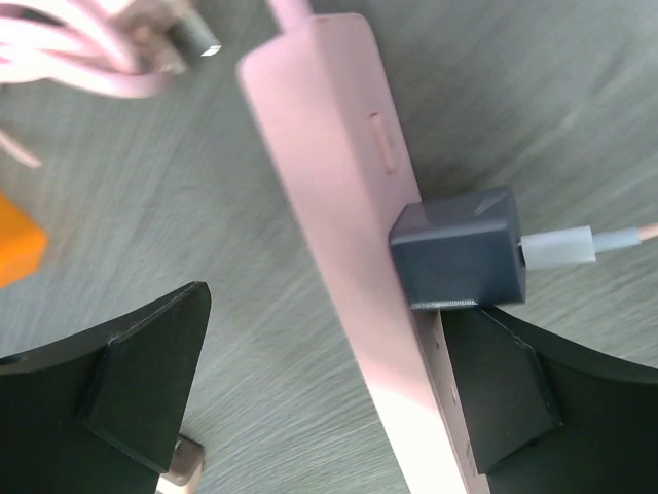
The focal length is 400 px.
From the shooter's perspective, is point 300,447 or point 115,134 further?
point 300,447

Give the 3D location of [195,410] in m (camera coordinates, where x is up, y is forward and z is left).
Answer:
(-0.116, 0.283, 0.095)

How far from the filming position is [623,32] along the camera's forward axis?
11.2cm

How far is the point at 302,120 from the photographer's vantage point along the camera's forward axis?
105mm

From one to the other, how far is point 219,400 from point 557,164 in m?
0.24

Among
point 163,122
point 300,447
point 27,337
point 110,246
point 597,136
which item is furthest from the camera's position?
point 27,337

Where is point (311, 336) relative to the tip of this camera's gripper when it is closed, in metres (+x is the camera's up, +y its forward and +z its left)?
(-0.028, 0.060, 0.007)

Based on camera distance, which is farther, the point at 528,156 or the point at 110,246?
the point at 110,246

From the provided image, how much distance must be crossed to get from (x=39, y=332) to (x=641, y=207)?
1.260 ft

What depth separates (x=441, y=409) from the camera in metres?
0.13

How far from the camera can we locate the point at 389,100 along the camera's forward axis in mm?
137

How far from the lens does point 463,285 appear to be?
111mm

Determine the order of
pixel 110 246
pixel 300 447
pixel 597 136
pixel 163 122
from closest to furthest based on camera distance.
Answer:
1. pixel 597 136
2. pixel 163 122
3. pixel 110 246
4. pixel 300 447

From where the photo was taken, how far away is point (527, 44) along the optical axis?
121mm

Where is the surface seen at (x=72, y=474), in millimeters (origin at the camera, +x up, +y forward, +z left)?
(-43, 76, 49)

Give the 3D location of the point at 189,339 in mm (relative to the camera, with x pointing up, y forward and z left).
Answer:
(-30, 130, 46)

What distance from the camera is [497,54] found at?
124mm

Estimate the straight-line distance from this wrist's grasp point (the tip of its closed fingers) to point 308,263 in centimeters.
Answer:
4.1

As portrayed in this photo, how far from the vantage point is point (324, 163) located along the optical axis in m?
0.11

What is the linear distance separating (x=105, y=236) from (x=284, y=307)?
11.4 centimetres

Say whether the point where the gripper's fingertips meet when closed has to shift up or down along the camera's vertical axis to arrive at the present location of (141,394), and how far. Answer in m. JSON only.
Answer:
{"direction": "down", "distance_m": 0.018}

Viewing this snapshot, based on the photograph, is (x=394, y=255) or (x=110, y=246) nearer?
(x=394, y=255)

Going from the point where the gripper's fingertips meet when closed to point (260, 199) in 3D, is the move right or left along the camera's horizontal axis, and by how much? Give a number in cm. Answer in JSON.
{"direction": "left", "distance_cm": 2.9}

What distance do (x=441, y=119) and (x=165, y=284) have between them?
175 millimetres

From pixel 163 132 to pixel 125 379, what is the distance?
4.97 inches

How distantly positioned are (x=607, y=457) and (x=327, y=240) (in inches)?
3.12

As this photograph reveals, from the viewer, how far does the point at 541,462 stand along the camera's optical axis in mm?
80
